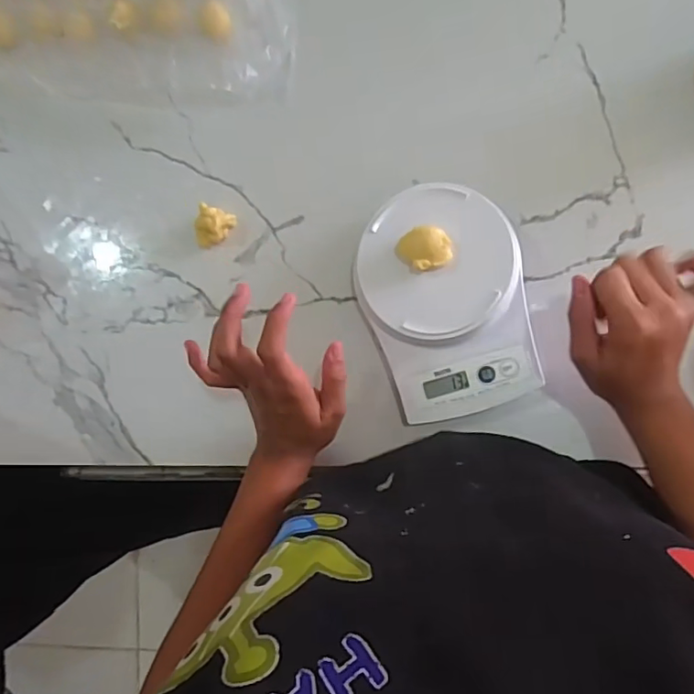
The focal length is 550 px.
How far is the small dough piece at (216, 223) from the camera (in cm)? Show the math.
Opposite edges: (205, 203), (205, 248)
True size ≈ 4.1 cm
Apparent size = 248 - 203 = 45 px
Distance = focal length · true size / apparent size = 550 · 4.1 / 45 = 50.1 cm
